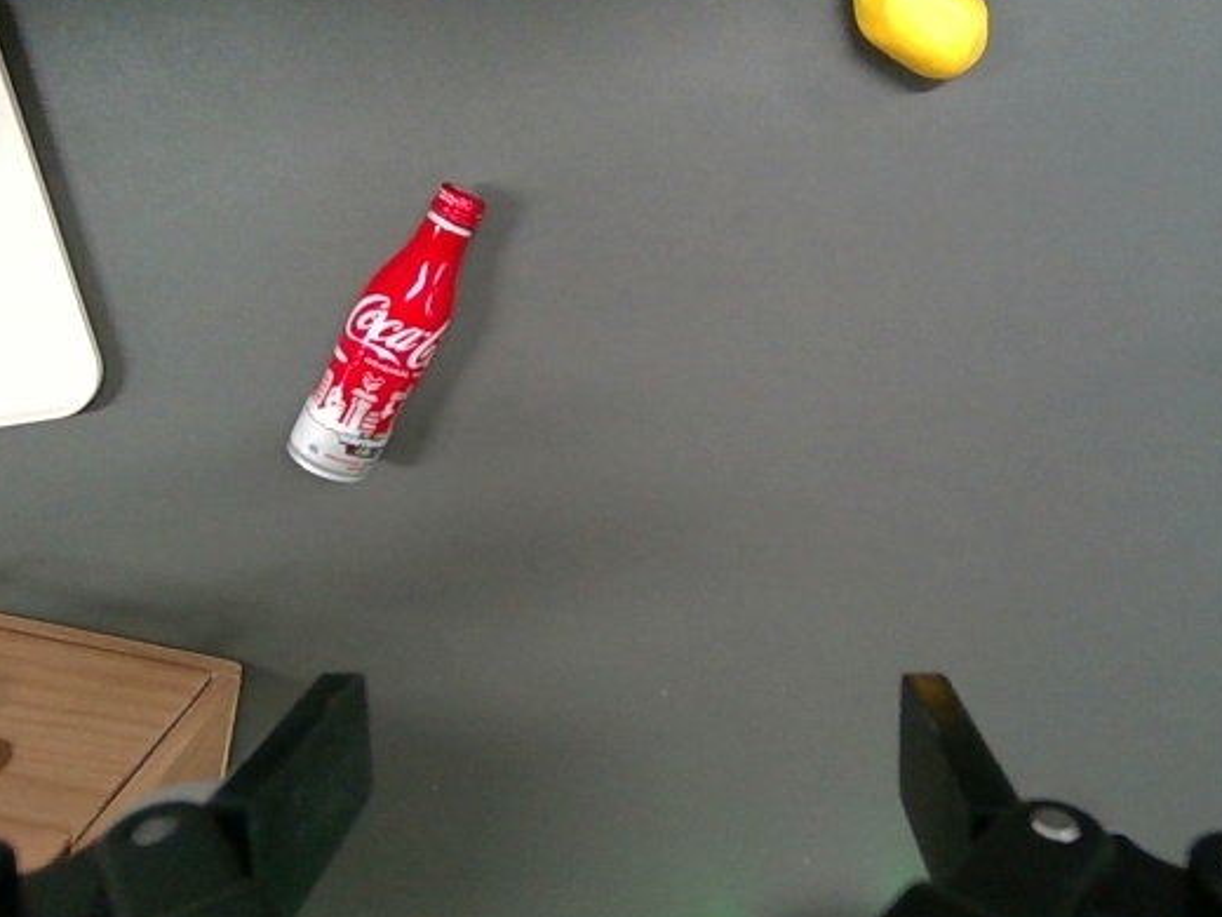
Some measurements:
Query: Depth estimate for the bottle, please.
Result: The camera is separated from the bottle by 51.6 cm.
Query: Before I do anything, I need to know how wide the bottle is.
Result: The estimated width of the bottle is 5.1 cm.
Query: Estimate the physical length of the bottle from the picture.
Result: The span of the bottle along its longest direction is 19.4 cm.
